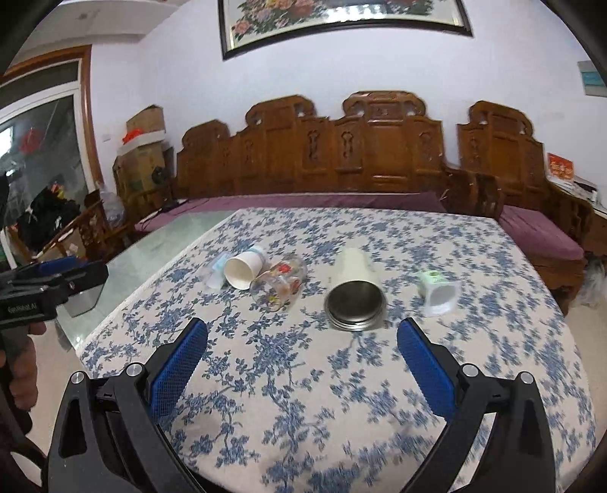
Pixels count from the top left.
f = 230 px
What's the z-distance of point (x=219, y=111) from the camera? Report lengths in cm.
151.9 centimetres
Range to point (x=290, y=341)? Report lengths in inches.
13.2 inches
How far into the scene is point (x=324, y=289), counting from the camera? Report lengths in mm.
435 millimetres
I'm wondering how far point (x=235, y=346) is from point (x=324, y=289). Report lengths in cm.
19.4 centimetres
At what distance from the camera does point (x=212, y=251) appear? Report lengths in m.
0.626 metres
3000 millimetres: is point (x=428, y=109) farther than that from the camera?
No
